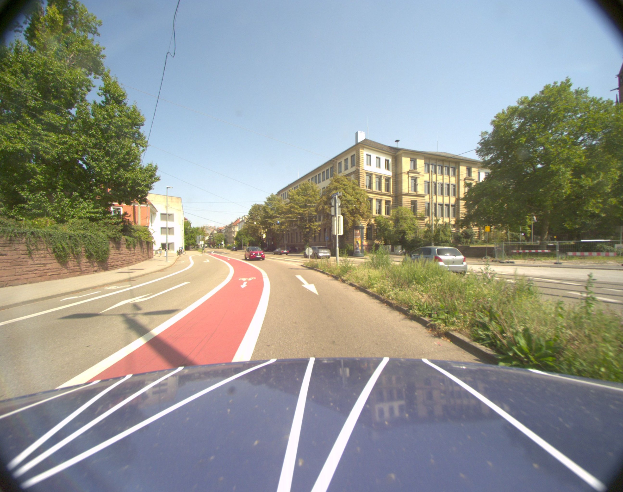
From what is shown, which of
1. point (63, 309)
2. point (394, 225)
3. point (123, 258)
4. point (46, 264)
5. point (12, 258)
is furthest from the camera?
point (394, 225)

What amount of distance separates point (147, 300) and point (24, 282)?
7.23 metres

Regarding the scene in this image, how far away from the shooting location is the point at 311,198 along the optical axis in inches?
1709

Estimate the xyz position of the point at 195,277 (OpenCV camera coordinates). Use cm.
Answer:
(-704, 174, 1312)

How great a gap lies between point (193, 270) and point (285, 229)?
39.0m

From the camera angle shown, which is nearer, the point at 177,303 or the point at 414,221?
the point at 177,303

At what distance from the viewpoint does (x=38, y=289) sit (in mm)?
9439

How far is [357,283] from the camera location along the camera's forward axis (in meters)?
8.38

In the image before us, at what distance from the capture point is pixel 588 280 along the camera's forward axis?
1016 centimetres

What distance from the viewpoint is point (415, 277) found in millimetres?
5863

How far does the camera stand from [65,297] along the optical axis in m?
8.28

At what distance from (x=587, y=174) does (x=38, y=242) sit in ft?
143

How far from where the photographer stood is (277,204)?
190 feet

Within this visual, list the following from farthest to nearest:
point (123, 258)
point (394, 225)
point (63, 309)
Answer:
point (394, 225) > point (123, 258) > point (63, 309)

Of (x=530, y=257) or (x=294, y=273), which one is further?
(x=530, y=257)

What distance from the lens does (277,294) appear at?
7.74m

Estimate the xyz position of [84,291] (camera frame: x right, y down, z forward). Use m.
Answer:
(-9.56, 1.80, 9.17)

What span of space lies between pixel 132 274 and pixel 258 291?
37.1ft

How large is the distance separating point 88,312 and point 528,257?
35.7 metres

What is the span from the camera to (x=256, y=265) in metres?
19.8

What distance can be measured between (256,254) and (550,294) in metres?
22.5

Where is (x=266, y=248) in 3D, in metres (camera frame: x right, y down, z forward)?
(-13.72, 0.09, 65.63)

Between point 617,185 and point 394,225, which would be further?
point 394,225
